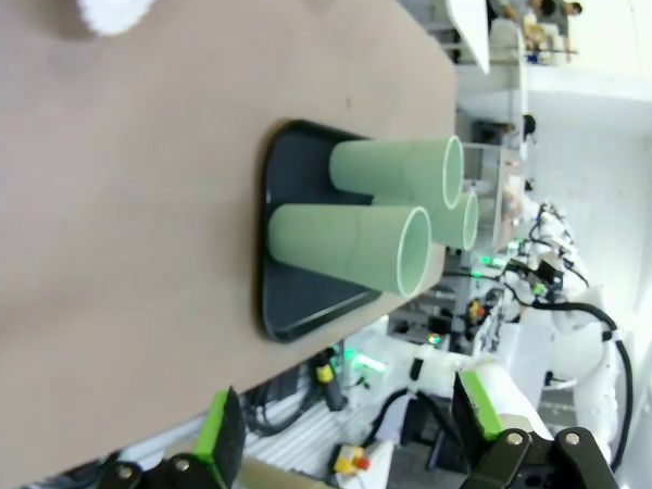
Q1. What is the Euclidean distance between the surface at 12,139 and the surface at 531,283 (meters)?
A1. My estimate is 0.975m.

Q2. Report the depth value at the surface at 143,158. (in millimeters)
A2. 289mm or so.

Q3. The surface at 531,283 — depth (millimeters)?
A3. Around 861mm.

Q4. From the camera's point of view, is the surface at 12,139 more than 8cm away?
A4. yes

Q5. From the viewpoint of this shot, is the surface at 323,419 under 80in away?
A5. yes

